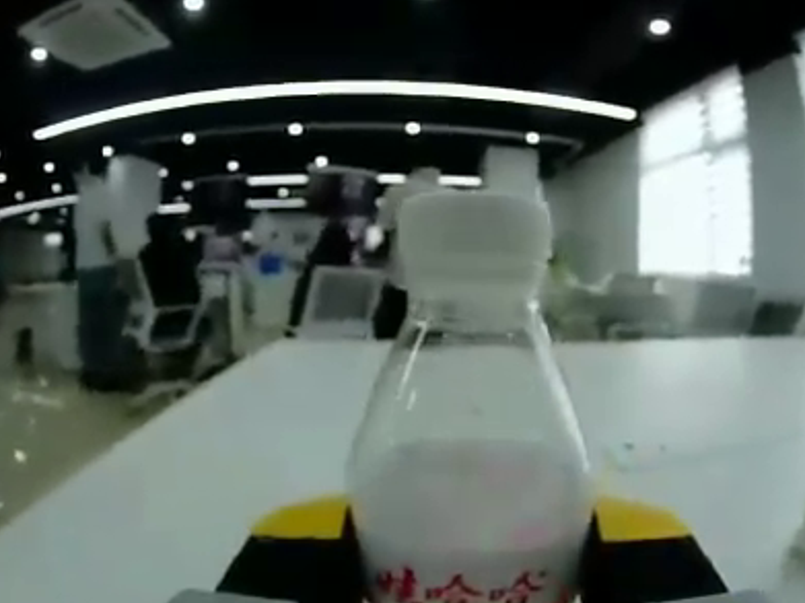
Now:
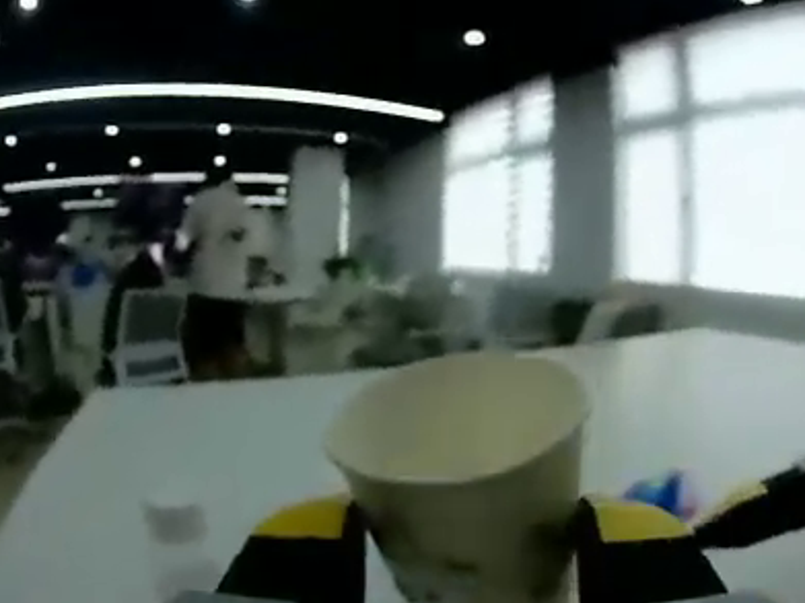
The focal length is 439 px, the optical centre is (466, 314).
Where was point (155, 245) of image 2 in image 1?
[345, 227]
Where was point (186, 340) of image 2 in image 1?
[377, 321]
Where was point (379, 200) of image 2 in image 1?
[577, 201]
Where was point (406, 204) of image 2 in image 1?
[604, 205]
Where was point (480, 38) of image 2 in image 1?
[665, 27]
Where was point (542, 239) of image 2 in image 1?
[742, 239]
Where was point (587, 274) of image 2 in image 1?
[790, 277]
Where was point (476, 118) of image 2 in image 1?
[668, 114]
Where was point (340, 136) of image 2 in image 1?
[532, 136]
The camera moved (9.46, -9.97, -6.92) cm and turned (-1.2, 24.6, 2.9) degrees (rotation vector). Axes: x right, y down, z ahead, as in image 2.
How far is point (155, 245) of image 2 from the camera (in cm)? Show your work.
In image 1: (345, 227)
Lens distortion: too large to triangulate
Depth by eye ≈ 247.3 cm
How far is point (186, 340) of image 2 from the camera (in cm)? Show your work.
In image 1: (377, 321)
Lens distortion: too large to triangulate
Depth by eye ≈ 218.3 cm
